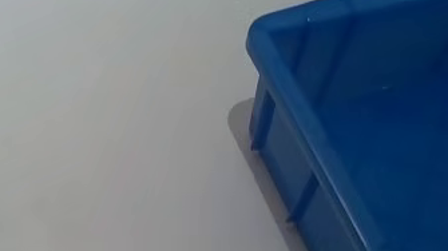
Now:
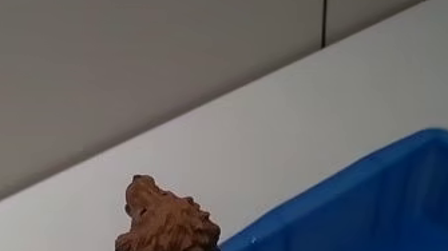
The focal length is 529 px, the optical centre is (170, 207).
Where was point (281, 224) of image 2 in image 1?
[348, 10]
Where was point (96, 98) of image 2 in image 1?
out of view
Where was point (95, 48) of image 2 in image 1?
out of view
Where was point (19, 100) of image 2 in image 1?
out of view
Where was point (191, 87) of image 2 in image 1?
out of view
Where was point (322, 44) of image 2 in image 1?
out of view
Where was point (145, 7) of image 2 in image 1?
out of view
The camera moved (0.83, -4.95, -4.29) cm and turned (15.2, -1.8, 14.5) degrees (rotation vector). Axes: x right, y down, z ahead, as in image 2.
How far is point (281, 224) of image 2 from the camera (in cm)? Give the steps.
Match in image 1: (348, 10)
Lens distortion: small
Without the rotation = (348, 10) rotated by (-15.2, 1.8, -14.5) degrees = (319, 119)
Parallax in y = 119 - 224 = -105 px
Pixels from centre = 119 - 207 = -88 px
Depth = (focal length * move down - pixels from centre * move ahead) / parallax = (529 * (-4.95) - (-88) * (-4.29)) / (-105) = (-2618.55 - 377.52) / (-105) = -2996.07 / (-105) = 28.5 cm
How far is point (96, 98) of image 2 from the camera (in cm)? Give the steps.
Match in image 1: out of view, so can't triangulate
Depth ~ 42.6 cm
